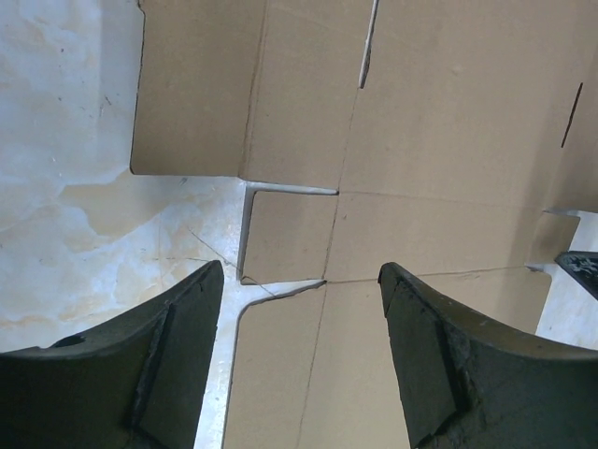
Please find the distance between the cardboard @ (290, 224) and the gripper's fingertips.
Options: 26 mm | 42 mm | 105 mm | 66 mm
66 mm
